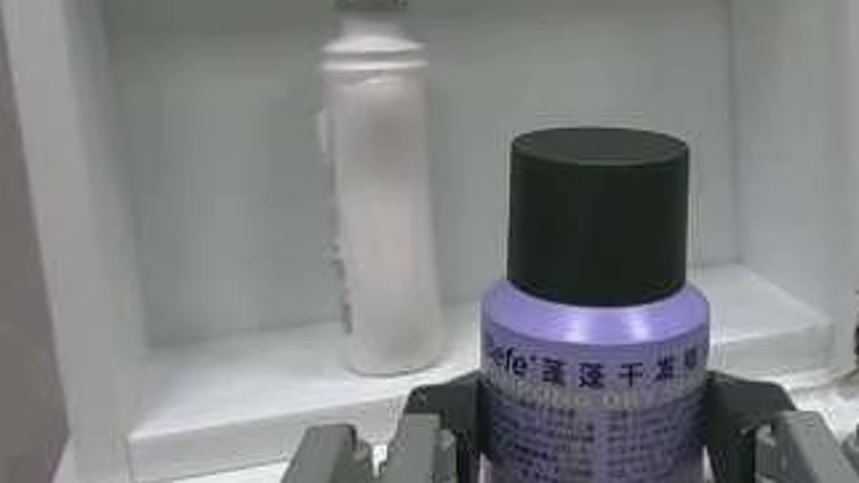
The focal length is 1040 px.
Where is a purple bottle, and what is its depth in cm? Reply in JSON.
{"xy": [593, 324], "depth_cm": 17.9}
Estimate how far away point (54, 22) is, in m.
0.315
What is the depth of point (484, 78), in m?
0.450
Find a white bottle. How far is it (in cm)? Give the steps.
Pixel: (372, 124)
Edge pixels: (332, 174), (428, 167)
Size in pixels = √((428 − 332)² + (174 − 167)²) = 96 px
Real size ≈ 3.4 cm
Depth = focal length × real size ÷ size in pixels = 1040 × 3.4 ÷ 96 = 36.8 cm
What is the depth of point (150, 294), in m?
0.427
